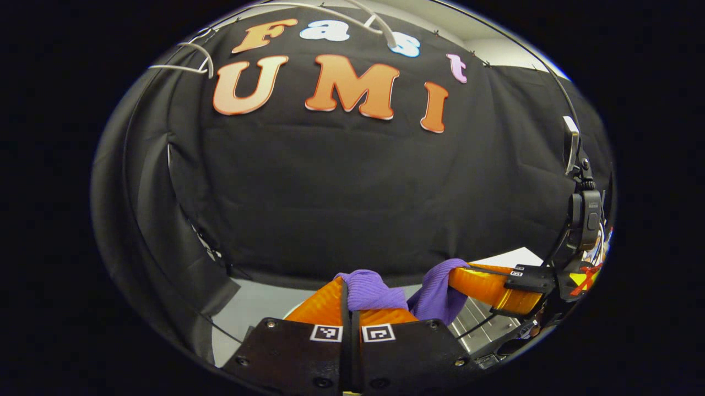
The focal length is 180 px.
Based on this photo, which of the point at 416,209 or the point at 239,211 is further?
the point at 416,209

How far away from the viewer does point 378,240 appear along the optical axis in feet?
2.656

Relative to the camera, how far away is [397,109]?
1.938ft

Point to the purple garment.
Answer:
[375, 288]

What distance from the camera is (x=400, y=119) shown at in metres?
0.610

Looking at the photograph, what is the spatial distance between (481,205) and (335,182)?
2.181 ft

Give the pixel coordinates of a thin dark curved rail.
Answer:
(530, 51)

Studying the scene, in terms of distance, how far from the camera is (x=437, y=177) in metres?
0.690

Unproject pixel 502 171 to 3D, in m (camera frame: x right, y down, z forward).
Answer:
(0.694, -0.152, 0.584)

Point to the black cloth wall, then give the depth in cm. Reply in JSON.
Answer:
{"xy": [352, 193], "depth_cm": 69.7}

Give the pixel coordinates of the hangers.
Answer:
(207, 66)

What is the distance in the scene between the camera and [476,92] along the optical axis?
523 mm

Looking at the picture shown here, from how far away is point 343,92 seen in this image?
0.532 meters

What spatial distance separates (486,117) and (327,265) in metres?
1.138

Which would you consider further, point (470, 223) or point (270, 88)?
point (470, 223)

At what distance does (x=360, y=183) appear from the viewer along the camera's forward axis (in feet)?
2.255

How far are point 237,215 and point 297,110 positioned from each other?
0.546 m

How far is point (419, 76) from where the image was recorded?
0.537 meters

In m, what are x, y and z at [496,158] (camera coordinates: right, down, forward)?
(0.660, -0.219, 0.581)

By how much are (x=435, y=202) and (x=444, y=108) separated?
0.489m
